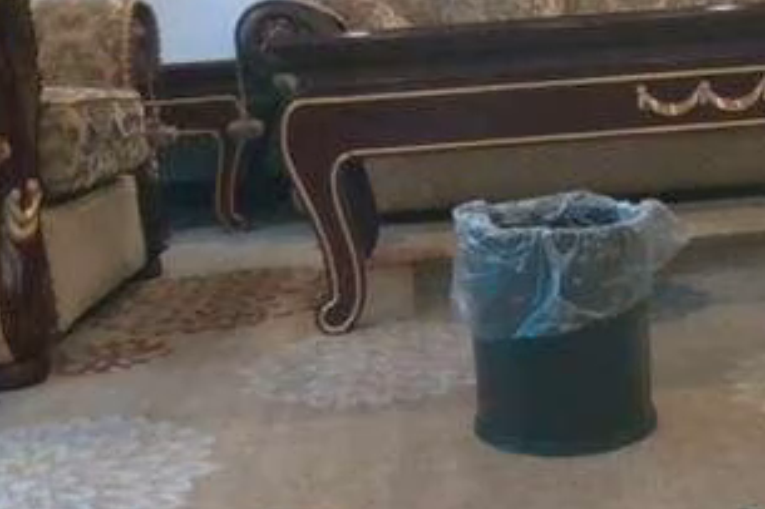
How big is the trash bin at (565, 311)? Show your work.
Real span ~ 32.8 cm
Endpoints: (561, 455), (570, 195)
Apparent span = sqrt((570 - 561)**2 + (455 - 195)**2) = 260 px
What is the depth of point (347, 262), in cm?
173.4
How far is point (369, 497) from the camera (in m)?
1.07
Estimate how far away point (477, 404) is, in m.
1.24
